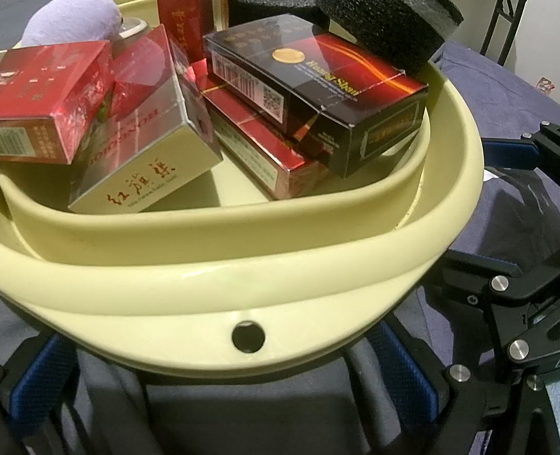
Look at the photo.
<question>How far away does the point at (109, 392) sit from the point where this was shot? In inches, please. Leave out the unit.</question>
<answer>3.2</answer>
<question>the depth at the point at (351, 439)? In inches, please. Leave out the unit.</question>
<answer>3.7</answer>
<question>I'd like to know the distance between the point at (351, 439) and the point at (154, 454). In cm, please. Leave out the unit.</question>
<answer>6.6</answer>
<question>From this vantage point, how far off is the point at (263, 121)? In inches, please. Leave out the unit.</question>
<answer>5.1</answer>
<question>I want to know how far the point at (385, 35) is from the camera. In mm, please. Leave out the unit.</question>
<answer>117</answer>
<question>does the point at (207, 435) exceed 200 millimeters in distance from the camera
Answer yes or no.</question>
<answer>No</answer>
